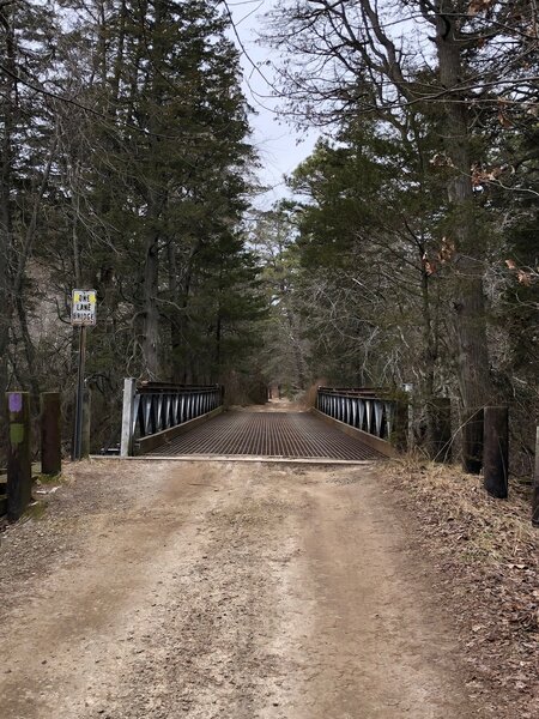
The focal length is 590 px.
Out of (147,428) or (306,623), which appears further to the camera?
(147,428)

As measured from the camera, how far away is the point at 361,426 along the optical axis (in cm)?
1170

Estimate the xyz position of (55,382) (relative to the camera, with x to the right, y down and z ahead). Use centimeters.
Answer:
(-585, 64, 1625)

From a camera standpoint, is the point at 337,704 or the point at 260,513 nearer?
the point at 337,704

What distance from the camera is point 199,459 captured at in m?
7.96

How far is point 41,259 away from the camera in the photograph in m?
16.9

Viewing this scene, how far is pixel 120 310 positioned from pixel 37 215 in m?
6.28

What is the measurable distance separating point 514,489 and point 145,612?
4.48 metres

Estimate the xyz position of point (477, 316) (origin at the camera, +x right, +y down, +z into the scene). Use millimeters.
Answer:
(2627, -537, 7500)

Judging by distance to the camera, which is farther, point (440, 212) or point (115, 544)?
point (440, 212)

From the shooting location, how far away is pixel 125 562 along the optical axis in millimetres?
4184

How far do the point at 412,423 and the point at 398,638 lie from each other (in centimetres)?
491

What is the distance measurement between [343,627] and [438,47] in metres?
8.01

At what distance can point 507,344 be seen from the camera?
8.09 meters

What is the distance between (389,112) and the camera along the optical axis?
7500 mm

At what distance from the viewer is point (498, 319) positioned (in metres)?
7.10

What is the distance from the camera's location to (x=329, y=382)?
2556 centimetres

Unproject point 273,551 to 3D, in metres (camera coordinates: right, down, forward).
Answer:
(0.03, 1.42, 4.37)

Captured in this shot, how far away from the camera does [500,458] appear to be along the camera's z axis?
17.8 ft

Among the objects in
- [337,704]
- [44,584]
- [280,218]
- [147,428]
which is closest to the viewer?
[337,704]

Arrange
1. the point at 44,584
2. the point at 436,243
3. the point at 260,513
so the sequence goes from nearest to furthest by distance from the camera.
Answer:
the point at 44,584, the point at 260,513, the point at 436,243

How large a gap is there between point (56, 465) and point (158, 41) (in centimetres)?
1294

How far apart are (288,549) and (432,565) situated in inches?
41.5
